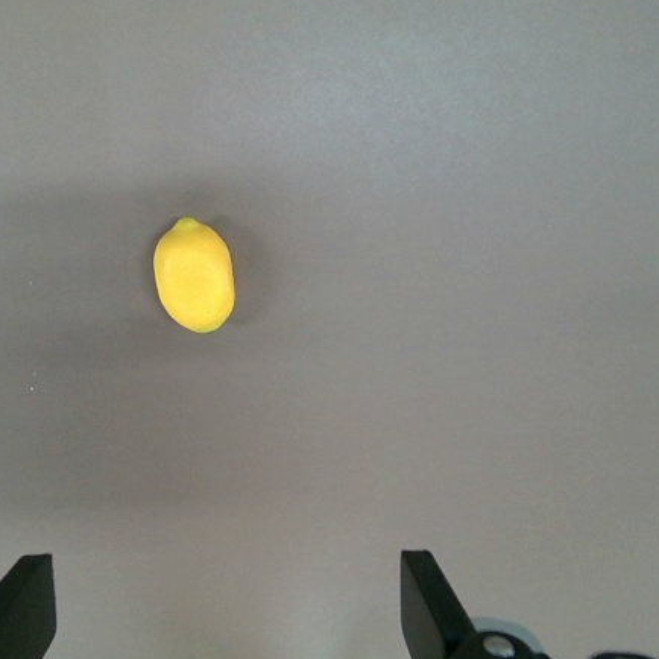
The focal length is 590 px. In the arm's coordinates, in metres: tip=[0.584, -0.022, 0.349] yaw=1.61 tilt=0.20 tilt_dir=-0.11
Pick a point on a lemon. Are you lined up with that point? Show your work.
Lemon: at (193, 261)
Going straight down, the gripper lands at: (261, 289)
Error right in the picture ≈ -0.050 m
Error up in the picture ≈ 0.032 m
Picture right, in the arm's axes = (cos(yaw), sin(yaw)) = (cos(1.61), sin(1.61)) = (-0.039, 0.999)
Picture up, in the arm's axes = (-sin(yaw), cos(yaw)) = (-0.999, -0.039)
Move = error right × picture right + error up × picture up = -0.050 × (-0.039, 0.999) + 0.032 × (-0.999, -0.039) = (-0.030, -0.051) m
Goal = tip + move = (0.584, -0.022) + (-0.030, -0.051) = (0.554, -0.073) m
Length of the move = √((-0.030)² + (-0.051)²) = 0.059 m
Lined up (within 0.02 m)? 0.059 ≥ 0.02, so no
